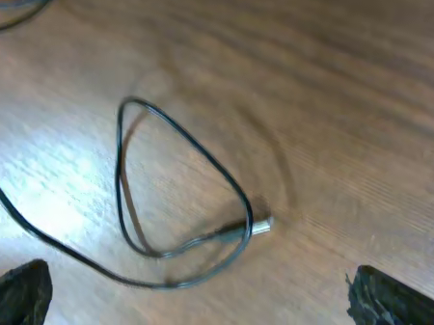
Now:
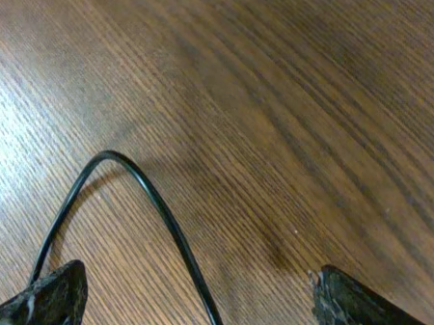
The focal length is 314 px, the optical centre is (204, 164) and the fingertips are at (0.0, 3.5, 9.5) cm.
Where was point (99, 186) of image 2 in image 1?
[133, 132]
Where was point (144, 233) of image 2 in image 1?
[169, 146]
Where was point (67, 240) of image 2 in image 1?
[128, 172]
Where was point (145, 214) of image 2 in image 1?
[165, 135]
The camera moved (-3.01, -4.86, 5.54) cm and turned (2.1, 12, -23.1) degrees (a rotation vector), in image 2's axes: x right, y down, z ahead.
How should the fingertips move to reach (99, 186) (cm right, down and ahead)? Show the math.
Match in image 1: (133, 132)
Lens distortion: small
Without the rotation = (133, 132) rotated by (-2.1, -12, 23.1) degrees = (79, 101)
Shift in y = 101 - 186 = -85 px
Pixels from centre = 101 - 164 = -63 px
Depth = (focal length × move down - pixels from centre × move ahead) / shift = (314 × (-4.86) - (-63) × 5.54) / (-85) = (-1526.04 - (-349.02)) / (-85) = -1177.02 / (-85) = 13.8 cm
Right of the camera = (x - centre x) × depth / focal length = (99 - 204) × 13.8 / 314 = -4.6 cm
Down from the camera = (y - centre y) × depth / focal length = (186 - 164) × 13.8 / 314 = 1.0 cm
Offset = (right, down, depth) - fingertips = (-4.6, 1.0, 13.8) - (0.0, 3.5, 9.5) = (-4.6, -2.5, 4.3) cm
If I closed now, would that point be between the fingertips? no
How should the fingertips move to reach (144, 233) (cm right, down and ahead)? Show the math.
Match in image 1: (169, 146)
Lens distortion: small
Without the rotation = (169, 146) rotated by (-2.1, -12, 23.1) degrees = (110, 130)
Shift in y = 130 - 233 = -103 px
Pixels from centre = 130 - 164 = -34 px
Depth = (focal length × move down - pixels from centre × move ahead) / shift = (314 × (-4.86) - (-34) × 5.54) / (-103) = (-1526.04 - (-188.36)) / (-103) = -1337.68 / (-103) = 13.0 cm
Right of the camera = (x - centre x) × depth / focal length = (144 - 204) × 13.0 / 314 = -2.5 cm
Down from the camera = (y - centre y) × depth / focal length = (233 - 164) × 13.0 / 314 = 2.9 cm
Offset = (right, down, depth) - fingertips = (-2.5, 2.9, 13.0) - (0.0, 3.5, 9.5) = (-2.5, -0.6, 3.5) cm
If I closed now, would that point be between the fingertips? no
